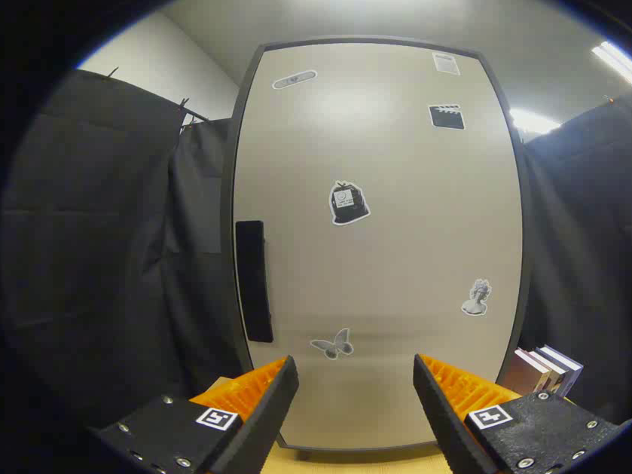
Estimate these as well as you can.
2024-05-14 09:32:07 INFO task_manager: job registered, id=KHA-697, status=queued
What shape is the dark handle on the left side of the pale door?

A tall, narrow rectangle

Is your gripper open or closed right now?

Your gripper is open, with a gap between its two fingers.

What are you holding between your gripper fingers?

Nothing

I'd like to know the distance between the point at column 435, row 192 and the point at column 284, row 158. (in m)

0.174 m

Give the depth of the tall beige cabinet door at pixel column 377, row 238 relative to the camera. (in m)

0.255 m

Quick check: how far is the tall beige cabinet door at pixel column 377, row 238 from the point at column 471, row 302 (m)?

0.144 m

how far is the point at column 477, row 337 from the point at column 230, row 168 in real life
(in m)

0.388 m

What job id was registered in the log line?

KHA-697

